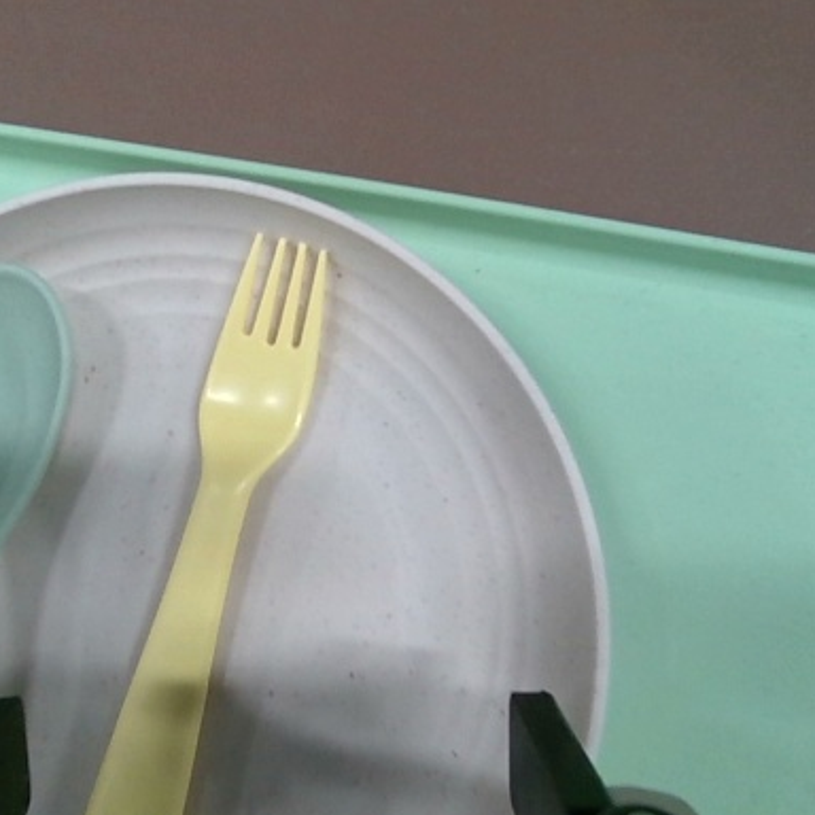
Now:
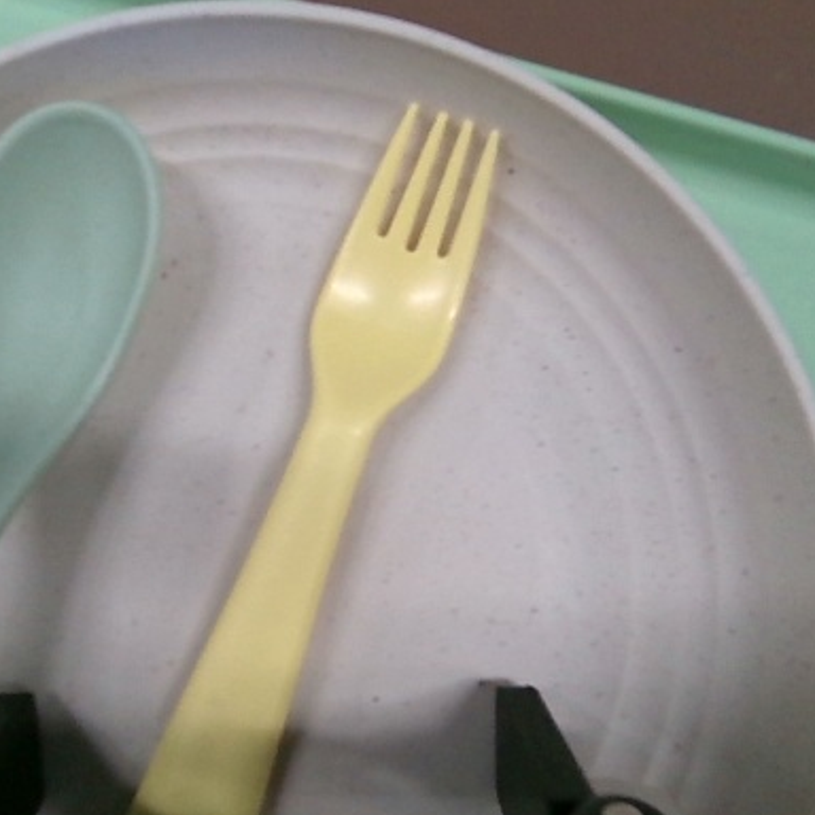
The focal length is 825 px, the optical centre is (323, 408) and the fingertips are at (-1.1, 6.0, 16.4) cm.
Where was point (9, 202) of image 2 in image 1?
out of view
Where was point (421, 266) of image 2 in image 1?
[278, 358]
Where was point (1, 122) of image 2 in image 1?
out of view
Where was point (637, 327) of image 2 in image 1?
[450, 388]
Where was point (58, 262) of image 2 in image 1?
[1, 383]
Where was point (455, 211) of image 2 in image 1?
[301, 310]
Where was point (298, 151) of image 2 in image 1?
[178, 273]
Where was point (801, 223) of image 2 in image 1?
[592, 280]
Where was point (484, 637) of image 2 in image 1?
[351, 640]
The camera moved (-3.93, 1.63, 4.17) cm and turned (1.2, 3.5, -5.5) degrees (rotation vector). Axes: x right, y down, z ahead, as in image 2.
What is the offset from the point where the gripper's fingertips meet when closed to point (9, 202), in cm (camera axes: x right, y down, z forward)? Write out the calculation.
Match in image 1: out of view, so can't triangulate
Estimated depth ≈ 14.5 cm
Right of the camera = (x − centre x) × depth ÷ focal length = (9 − 323) × 14.5 ÷ 825 = -5.5 cm
Down from the camera = (y − centre y) × depth ÷ focal length = (202 − 408) × 14.5 ÷ 825 = -3.6 cm
From the fingertips = (right, down, depth) − fingertips = (-5.5, -3.6, 14.5) − (-1.1, 6.0, 16.4) = (-4.4, -9.6, -1.9) cm
Between the fingers? no
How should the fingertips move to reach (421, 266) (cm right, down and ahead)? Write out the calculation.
Match in image 1: (278, 358)
Lens distortion: small
With the camera's turn undone = (278, 358) rotated by (-1.2, -3.5, 5.5) degrees = (232, 369)
Shift in x = 232 − 421 = -189 px
Pixels from centre = 232 − 323 = -91 px
Depth = (focal length × move right − pixels from centre × move ahead) ÷ shift = (825 × (-3.93) − (-91) × 4.17) ÷ (-189) = (-3242.25 − (-379.47)) ÷ (-189) = -2862.78 ÷ (-189) = 15.1 cm
Right of the camera = (x − centre x) × depth ÷ focal length = (421 − 323) × 15.1 ÷ 825 = 1.8 cm
Down from the camera = (y − centre y) × depth ÷ focal length = (266 − 408) × 15.1 ÷ 825 = -2.6 cm
From the fingertips = (right, down, depth) − fingertips = (1.8, -2.6, 15.1) − (-1.1, 6.0, 16.4) = (2.9, -8.6, -1.3) cm
Between the fingers? no
